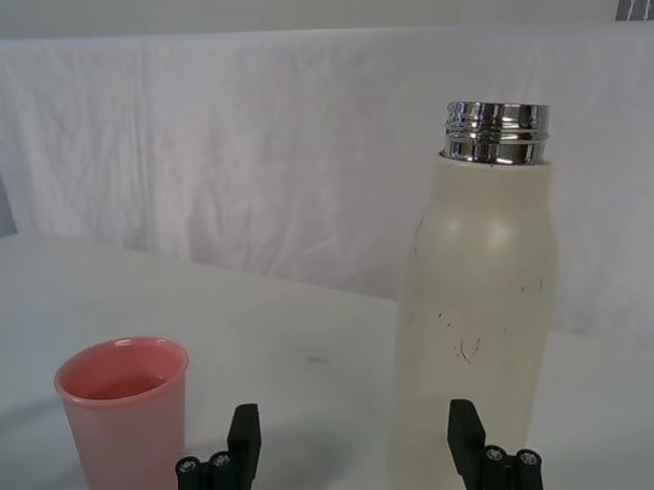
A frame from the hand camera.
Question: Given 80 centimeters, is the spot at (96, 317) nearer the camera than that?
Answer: yes

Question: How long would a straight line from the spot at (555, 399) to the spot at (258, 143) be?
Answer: 47.3 centimeters

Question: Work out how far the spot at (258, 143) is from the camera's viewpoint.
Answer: 65.4 centimeters

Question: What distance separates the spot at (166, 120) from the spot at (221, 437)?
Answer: 52.1 centimeters

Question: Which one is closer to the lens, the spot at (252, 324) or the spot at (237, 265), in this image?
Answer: the spot at (252, 324)

